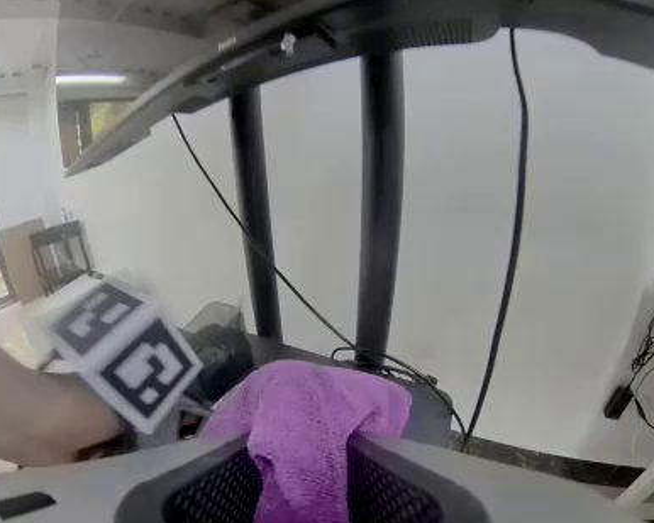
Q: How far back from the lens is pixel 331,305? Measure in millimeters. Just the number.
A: 818
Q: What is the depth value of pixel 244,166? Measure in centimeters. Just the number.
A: 37.9
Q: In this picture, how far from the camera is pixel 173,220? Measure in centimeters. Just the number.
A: 107.9
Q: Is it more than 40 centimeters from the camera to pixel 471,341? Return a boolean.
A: True
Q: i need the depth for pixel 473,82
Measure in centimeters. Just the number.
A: 49.5
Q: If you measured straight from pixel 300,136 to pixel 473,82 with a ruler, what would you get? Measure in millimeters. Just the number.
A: 451
